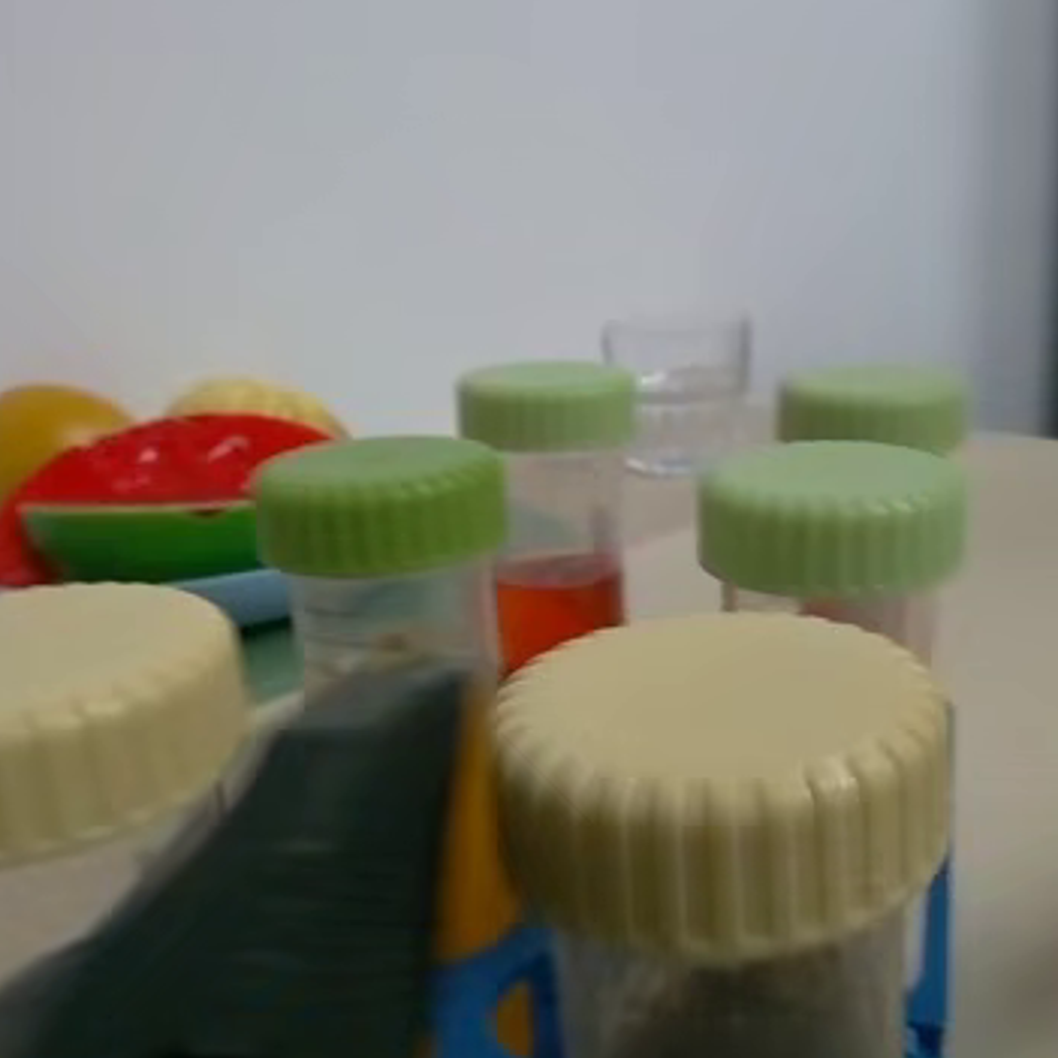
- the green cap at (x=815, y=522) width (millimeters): 34
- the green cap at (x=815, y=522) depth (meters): 0.144
